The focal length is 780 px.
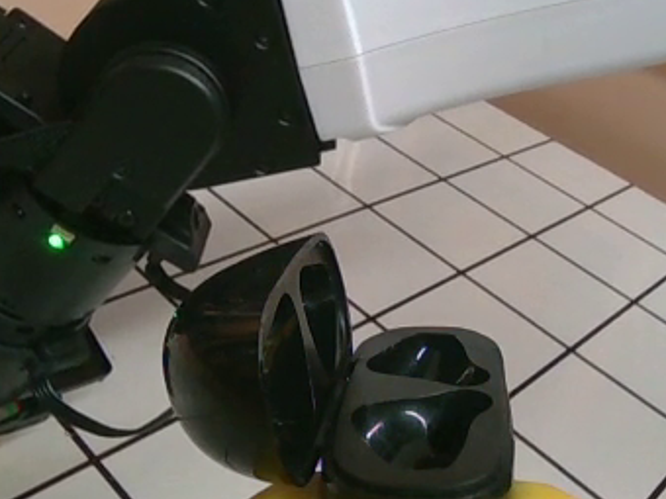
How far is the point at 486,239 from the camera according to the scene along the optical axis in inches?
24.46

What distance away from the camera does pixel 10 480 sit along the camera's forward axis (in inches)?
14.43

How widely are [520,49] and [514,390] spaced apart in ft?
1.024

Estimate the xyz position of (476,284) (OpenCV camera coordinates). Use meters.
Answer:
(0.107, 0.026, 0.569)

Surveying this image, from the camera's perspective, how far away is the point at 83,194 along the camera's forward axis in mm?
220

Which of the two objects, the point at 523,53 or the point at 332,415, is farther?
the point at 523,53

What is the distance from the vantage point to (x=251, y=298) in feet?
0.277

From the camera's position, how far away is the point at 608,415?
0.477 meters

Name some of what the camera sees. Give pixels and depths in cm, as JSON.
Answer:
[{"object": "case", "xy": [418, 435], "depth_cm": 9.1}]

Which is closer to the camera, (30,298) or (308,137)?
(308,137)

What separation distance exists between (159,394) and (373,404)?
354mm

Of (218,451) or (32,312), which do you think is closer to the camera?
(218,451)

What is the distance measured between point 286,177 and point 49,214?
41.0 centimetres

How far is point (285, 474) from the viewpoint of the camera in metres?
0.080

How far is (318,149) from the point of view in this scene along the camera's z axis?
220mm

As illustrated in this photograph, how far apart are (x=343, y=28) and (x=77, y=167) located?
81 millimetres

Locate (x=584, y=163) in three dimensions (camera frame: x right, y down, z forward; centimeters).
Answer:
(26.1, -8.9, 78.4)

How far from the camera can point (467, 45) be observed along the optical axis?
209 millimetres
